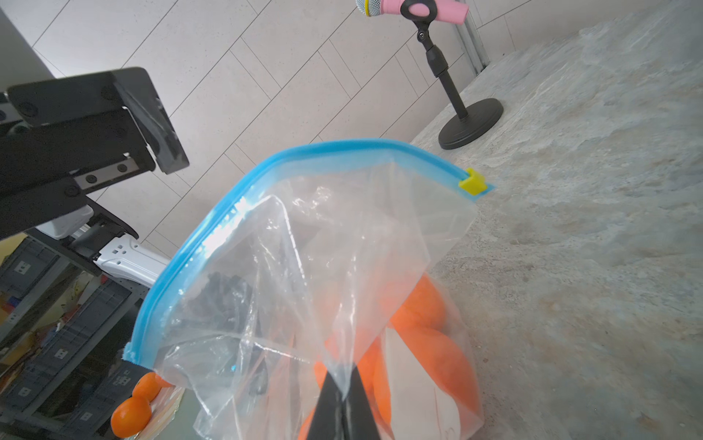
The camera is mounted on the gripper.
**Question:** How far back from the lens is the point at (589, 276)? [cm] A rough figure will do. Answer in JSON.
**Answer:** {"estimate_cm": 21}

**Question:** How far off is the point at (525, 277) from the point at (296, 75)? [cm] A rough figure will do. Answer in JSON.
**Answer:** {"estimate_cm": 64}

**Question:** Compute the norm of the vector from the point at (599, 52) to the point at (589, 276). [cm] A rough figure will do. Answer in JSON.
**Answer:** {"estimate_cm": 38}

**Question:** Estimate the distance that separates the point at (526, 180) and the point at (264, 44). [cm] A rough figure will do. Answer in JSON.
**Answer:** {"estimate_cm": 62}

